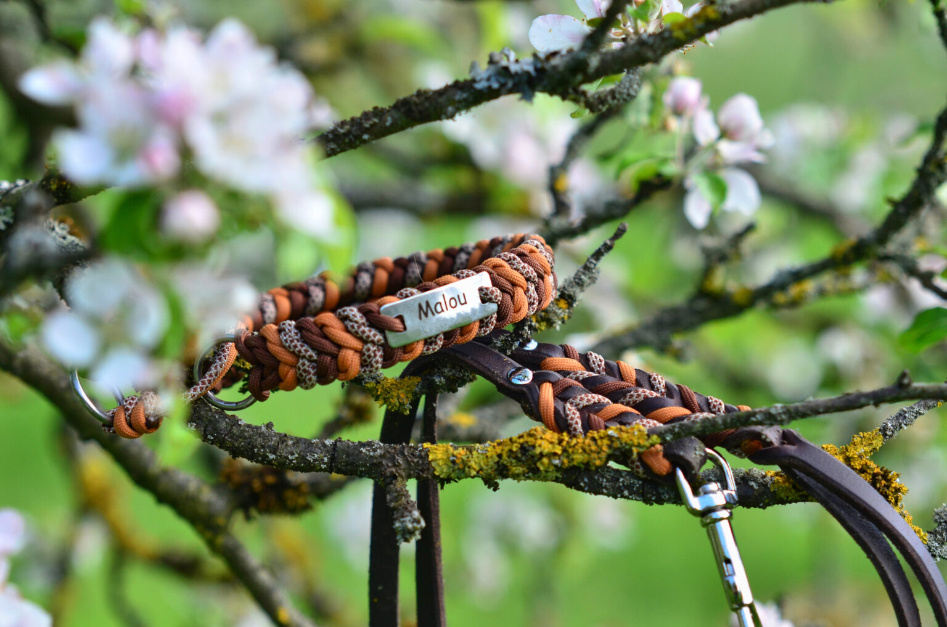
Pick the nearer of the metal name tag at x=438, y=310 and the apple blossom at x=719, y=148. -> the metal name tag
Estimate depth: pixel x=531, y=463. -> Around 25.9 cm.
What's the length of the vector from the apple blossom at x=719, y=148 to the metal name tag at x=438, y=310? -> ~16.4 cm
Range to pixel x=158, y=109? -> Pixel x=158, y=109 sits about 19.2 cm away.
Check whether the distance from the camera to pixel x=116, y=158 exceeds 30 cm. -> no
